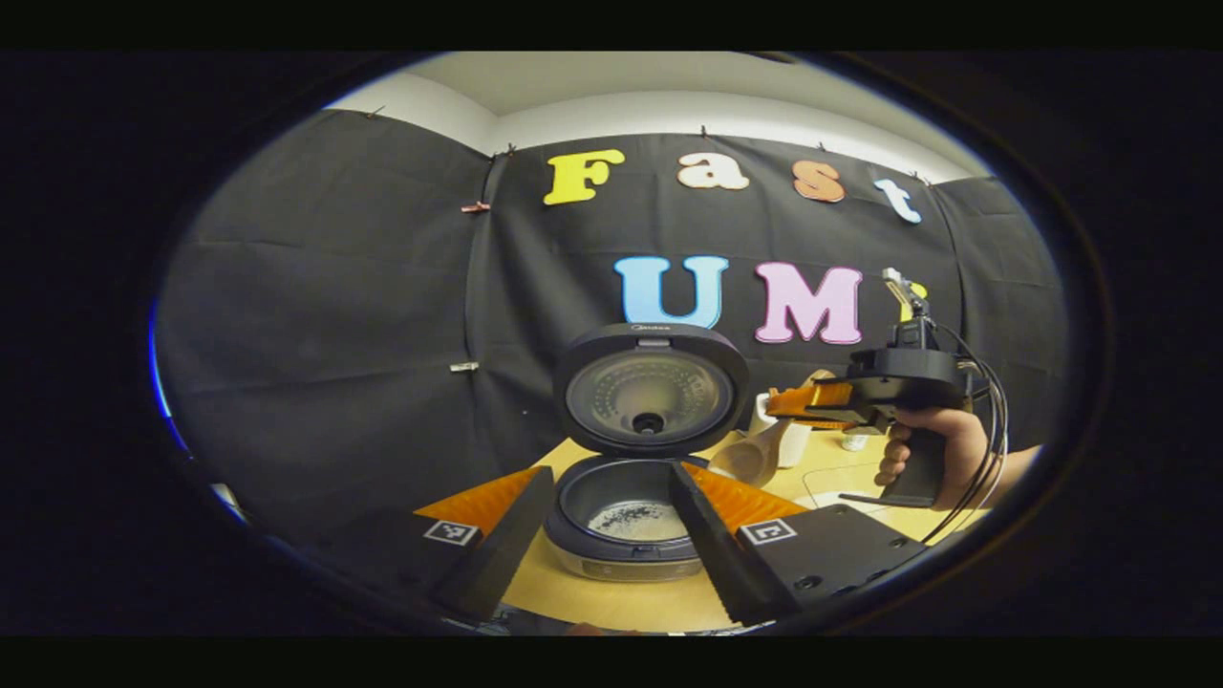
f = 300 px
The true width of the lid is 23.6 cm.
